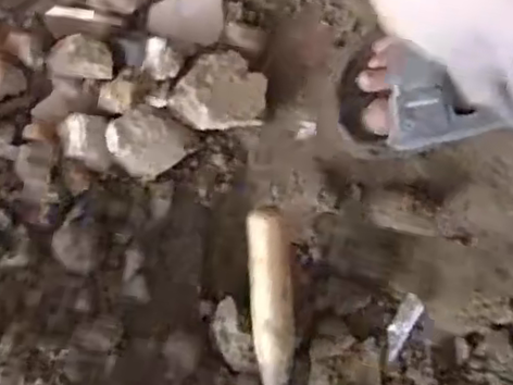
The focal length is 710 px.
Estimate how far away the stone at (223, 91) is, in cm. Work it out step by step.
Opposite edges: (167, 100), (266, 100)
Real size ≈ 8.7 cm
Size in the image = 266 - 167 = 99 px
Depth = focal length × real size / size in the image = 710 × 8.7 / 99 = 62.4 cm
